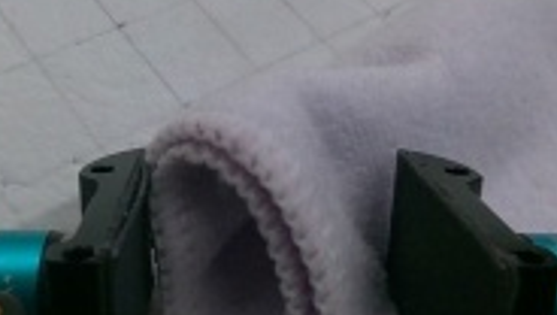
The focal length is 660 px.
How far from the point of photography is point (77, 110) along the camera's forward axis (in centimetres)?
12.2

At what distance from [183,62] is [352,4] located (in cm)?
4.9

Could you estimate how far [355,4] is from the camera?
6.42 inches

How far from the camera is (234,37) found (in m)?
0.14

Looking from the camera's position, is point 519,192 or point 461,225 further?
point 519,192

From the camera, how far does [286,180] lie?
8.2cm

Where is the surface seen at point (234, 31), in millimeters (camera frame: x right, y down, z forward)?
(-10, -28, 146)

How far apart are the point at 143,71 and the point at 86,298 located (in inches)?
2.89

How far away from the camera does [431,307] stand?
8.6 cm

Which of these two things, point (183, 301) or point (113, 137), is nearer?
point (183, 301)

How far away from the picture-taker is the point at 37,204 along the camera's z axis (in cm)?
10.9

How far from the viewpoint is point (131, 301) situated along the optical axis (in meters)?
0.08

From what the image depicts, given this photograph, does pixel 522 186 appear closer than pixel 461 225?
No

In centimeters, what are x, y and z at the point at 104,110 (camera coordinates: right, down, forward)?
(-3.4, -0.9, 12.4)

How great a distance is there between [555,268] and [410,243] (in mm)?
25

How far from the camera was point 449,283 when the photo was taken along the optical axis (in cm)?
8.2

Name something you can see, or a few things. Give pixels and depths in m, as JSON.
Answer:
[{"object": "towel", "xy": [249, 249], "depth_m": 0.090}]

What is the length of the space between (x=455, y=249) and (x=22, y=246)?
51 mm
